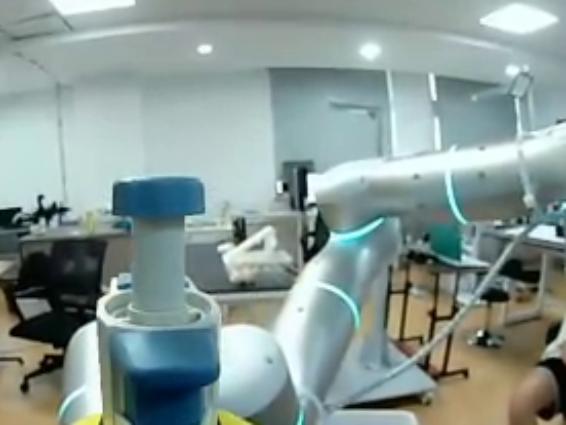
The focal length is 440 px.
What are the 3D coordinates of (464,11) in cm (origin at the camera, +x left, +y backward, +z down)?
(-179.8, -350.8, -183.1)

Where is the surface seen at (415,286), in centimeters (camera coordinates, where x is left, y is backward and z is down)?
(-143.8, -447.0, 73.6)

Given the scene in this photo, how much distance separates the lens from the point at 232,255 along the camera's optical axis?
226.6 centimetres

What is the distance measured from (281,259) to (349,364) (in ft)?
2.701

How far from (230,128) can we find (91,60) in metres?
1.883

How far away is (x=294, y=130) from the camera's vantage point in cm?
551.4

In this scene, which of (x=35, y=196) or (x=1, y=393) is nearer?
(x=1, y=393)

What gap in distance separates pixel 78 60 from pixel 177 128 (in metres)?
1.495

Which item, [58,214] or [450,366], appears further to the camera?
[58,214]

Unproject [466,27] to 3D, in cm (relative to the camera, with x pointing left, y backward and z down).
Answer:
(-203.1, -400.2, -189.7)

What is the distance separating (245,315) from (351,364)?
1.208 metres

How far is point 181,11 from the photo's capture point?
3.418 meters

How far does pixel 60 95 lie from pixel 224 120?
2077 millimetres

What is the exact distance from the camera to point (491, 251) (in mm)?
3566

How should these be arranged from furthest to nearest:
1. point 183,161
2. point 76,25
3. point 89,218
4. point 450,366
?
point 183,161
point 89,218
point 76,25
point 450,366

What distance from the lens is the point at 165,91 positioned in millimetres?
5056

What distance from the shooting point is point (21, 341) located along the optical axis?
9.488ft

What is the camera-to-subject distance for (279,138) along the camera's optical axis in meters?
5.471

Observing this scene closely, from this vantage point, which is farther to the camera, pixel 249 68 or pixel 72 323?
pixel 249 68

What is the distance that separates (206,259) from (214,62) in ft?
10.699

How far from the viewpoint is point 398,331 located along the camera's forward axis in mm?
3198

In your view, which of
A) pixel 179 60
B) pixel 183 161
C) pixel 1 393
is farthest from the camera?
pixel 183 161

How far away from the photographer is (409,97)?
19.131ft
